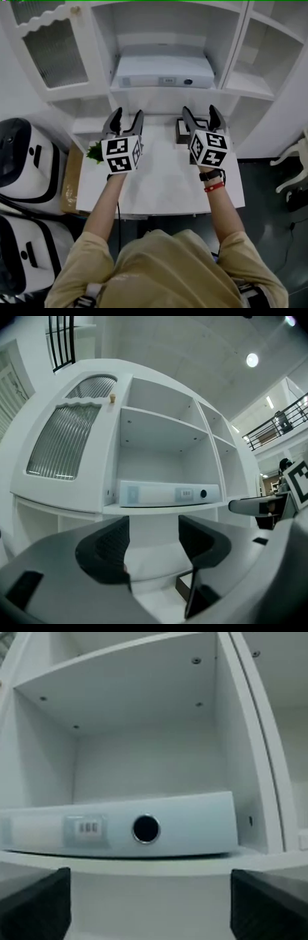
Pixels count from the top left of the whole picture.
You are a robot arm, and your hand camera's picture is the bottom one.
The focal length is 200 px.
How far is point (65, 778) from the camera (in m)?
0.495
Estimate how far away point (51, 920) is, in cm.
6.5
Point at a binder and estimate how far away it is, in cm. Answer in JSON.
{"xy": [120, 824], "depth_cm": 20.1}
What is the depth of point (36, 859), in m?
0.226
